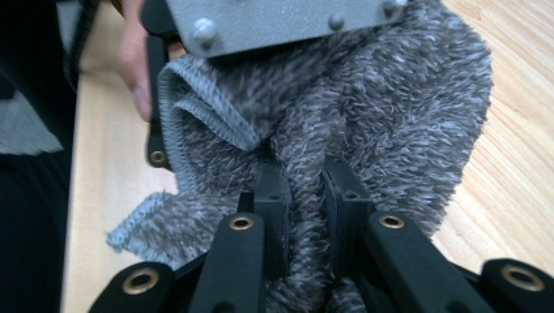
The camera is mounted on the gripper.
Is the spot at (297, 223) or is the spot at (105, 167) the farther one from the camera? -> the spot at (105, 167)
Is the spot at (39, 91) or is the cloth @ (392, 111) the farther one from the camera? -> the spot at (39, 91)
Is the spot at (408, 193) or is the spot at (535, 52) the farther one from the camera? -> the spot at (535, 52)
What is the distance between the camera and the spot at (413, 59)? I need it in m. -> around 0.095 meters
